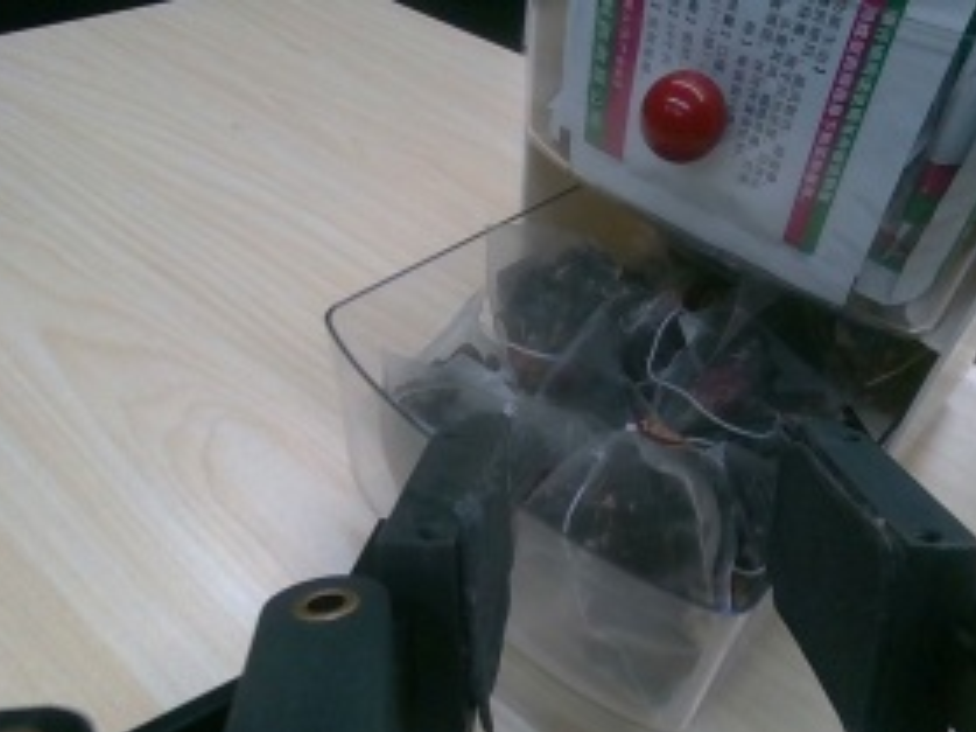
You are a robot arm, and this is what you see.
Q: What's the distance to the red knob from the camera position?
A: 15 cm
